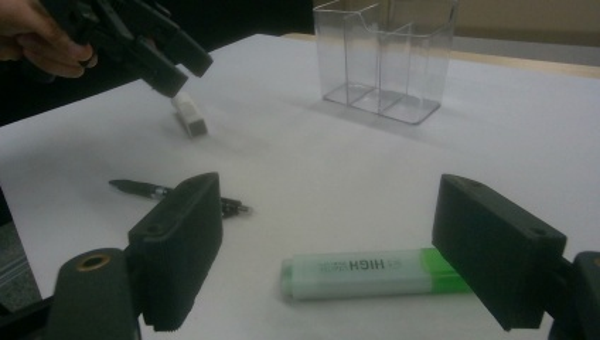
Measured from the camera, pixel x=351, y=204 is 9 inches away.
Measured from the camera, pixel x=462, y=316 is 6 inches away.
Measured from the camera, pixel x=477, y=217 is 3 inches away.
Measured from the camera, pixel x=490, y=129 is 11 inches away.
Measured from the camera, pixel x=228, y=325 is 7 inches away.
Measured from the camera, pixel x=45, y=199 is 11 inches away.
